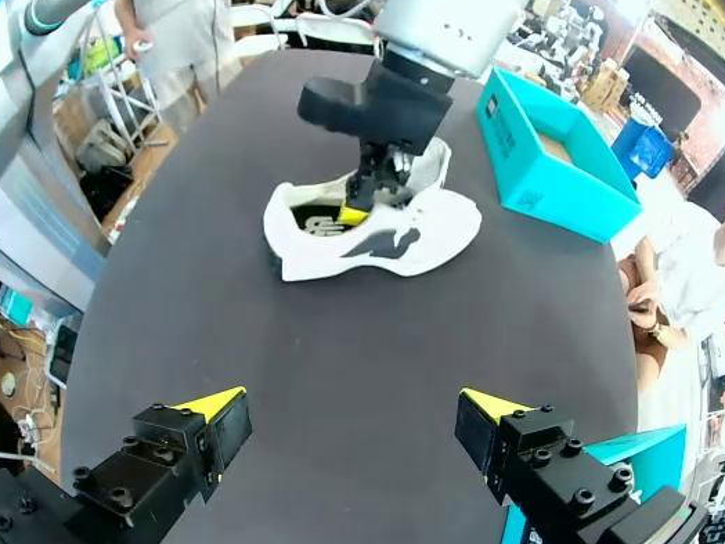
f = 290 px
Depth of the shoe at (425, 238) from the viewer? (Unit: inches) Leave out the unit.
14.0
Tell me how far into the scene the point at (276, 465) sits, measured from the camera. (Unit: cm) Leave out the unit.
25.6
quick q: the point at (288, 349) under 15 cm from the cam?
no
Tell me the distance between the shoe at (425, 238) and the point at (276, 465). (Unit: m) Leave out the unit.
0.321
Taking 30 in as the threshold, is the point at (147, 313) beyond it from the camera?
no
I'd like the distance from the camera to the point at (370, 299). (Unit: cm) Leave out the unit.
36.2
